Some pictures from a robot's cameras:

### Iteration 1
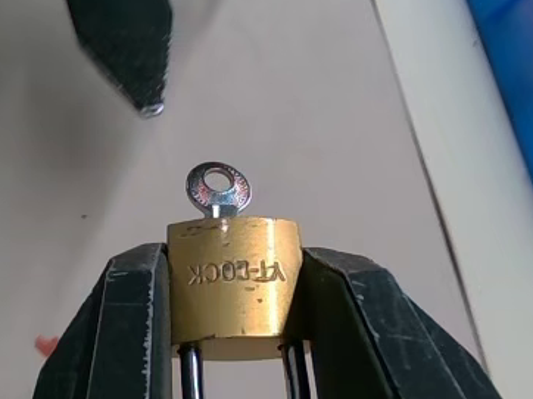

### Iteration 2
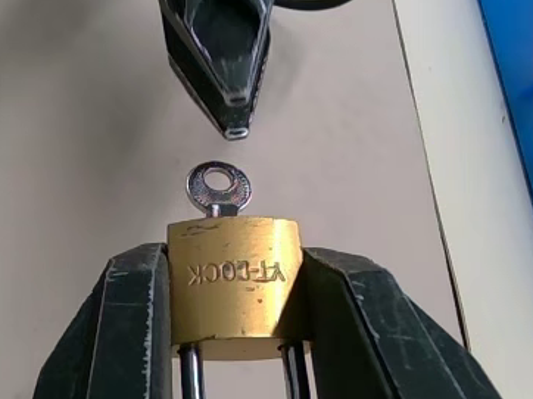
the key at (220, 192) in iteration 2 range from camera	12 cm
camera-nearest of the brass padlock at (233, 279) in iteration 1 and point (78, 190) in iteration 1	the brass padlock at (233, 279) in iteration 1
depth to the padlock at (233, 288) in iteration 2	9 cm
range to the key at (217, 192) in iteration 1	11 cm
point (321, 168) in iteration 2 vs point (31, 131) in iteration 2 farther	point (321, 168) in iteration 2
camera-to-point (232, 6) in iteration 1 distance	29 cm
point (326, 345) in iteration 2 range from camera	9 cm
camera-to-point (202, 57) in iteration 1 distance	26 cm
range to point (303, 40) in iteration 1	31 cm
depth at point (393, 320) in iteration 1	7 cm
